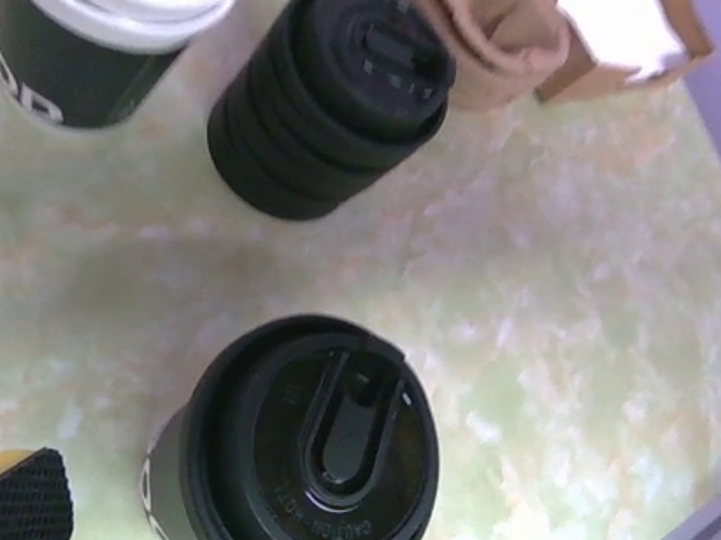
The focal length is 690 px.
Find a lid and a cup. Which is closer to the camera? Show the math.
Lid: pixel (379, 67), depth ≈ 30.0 cm
Cup: pixel (290, 479), depth ≈ 19.8 cm
Depths: 19.8 < 30.0
Answer: cup
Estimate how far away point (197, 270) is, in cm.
33.6
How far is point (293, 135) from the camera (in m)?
0.308
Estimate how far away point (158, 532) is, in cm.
27.5
